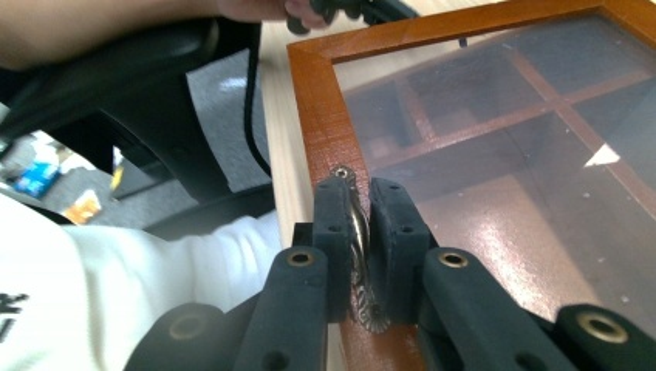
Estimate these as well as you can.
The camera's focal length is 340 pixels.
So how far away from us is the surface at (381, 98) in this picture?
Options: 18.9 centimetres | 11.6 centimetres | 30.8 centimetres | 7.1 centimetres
18.9 centimetres
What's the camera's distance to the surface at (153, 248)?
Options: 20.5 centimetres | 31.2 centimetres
31.2 centimetres
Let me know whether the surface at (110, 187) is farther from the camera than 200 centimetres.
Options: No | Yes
No
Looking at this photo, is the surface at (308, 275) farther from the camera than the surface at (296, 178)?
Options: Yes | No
No
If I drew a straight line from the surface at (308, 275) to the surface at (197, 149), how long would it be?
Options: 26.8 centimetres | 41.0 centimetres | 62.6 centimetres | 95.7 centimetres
41.0 centimetres
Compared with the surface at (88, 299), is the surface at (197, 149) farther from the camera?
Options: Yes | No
Yes
